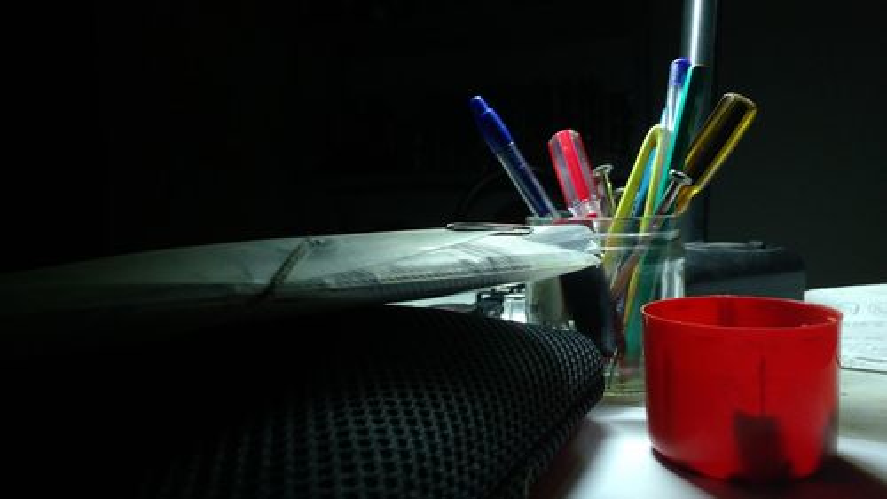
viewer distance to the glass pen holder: 43.6 cm
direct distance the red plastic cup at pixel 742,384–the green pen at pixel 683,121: 13.7 cm
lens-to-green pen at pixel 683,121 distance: 41.7 cm
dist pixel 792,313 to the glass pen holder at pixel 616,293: 8.8 cm
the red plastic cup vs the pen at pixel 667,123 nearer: the red plastic cup
